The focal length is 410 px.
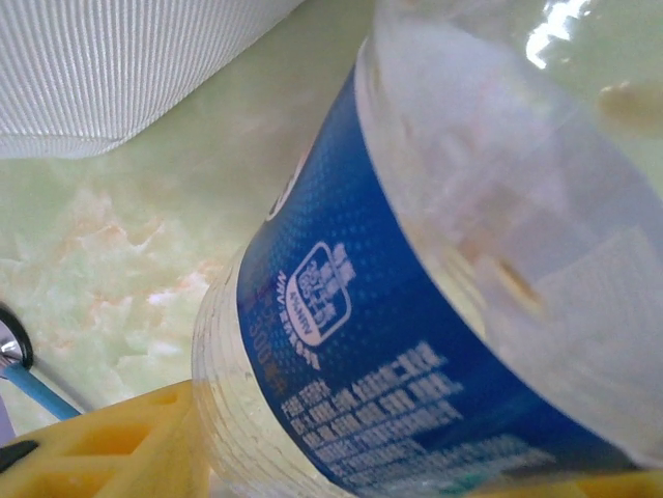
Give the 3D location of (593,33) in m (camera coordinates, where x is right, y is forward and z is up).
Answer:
(0.066, 0.102, 0.054)

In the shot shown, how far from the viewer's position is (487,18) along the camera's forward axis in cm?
10.2

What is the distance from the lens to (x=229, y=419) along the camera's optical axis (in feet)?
0.24

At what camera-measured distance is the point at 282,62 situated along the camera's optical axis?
131mm

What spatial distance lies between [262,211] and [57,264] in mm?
119

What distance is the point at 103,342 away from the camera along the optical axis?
19.8cm

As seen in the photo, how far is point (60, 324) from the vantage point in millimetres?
205

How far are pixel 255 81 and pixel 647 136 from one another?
11.5 cm

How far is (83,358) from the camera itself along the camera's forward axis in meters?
0.21

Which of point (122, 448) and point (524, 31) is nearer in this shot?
point (122, 448)

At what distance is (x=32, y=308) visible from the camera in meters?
0.21

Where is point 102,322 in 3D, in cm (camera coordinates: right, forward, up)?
(-11.0, 19.4, -3.5)

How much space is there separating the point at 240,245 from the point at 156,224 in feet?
0.13

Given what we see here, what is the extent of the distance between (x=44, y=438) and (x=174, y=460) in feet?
0.07

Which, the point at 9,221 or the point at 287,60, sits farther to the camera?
the point at 9,221

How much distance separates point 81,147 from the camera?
0.475 ft

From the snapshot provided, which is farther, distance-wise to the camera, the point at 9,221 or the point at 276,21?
the point at 9,221

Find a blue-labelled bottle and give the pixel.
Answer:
[394, 342]
